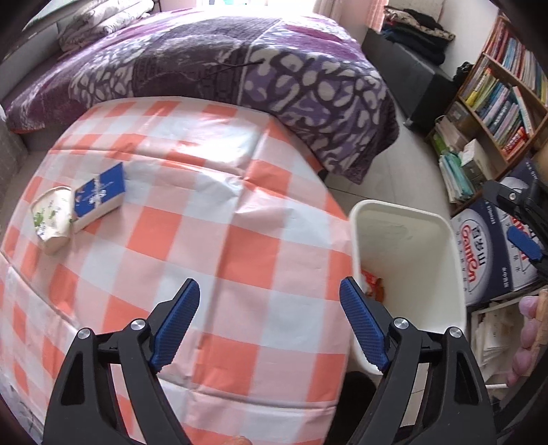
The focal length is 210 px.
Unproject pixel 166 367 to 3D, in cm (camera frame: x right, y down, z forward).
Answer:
(-10.0, 13.7, 15.3)

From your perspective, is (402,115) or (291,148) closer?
(291,148)

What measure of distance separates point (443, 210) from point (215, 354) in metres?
0.932

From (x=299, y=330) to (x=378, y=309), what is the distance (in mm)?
126

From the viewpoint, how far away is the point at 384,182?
0.659 metres

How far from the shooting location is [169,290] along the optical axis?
0.188m

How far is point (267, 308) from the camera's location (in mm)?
194

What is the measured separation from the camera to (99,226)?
0.204m

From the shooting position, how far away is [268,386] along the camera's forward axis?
159mm

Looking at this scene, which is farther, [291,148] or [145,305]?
[291,148]

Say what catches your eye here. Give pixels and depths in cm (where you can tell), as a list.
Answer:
- white bin (397,207): 26.7 cm
- purple blanket (240,68): 30.6 cm
- blue-and-white box (99,195): 19.9 cm
- orange-checked table (206,205): 22.8 cm
- pale flowered packet (51,219)

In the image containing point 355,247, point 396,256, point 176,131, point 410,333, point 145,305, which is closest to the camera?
point 410,333

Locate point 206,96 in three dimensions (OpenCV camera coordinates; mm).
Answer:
(-127, -259, 348)

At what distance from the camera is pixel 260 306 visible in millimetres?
194

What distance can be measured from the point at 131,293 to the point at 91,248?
8.7 cm

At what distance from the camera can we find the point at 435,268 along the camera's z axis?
295mm

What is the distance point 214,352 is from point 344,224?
0.213 metres

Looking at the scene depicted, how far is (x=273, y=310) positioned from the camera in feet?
0.635
